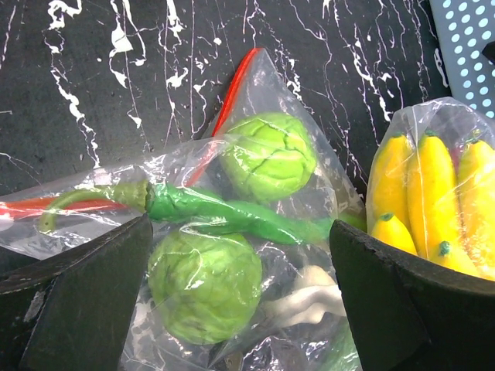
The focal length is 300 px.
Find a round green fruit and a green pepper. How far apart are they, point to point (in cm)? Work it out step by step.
Round green fruit: at (203, 284), depth ≈ 16.5 cm
Green pepper: at (224, 212), depth ≈ 17.7 cm
Gap in the image plane ≈ 3.9 cm
Depth gap = 17.7 − 16.5 = 1.2 cm
Total distance = √(gap in the image plane² + depth gap²) = √(3.9² + 1.2²) = 4.1 cm
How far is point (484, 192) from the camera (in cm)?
19.8
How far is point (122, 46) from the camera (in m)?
0.23
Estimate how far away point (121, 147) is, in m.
0.22
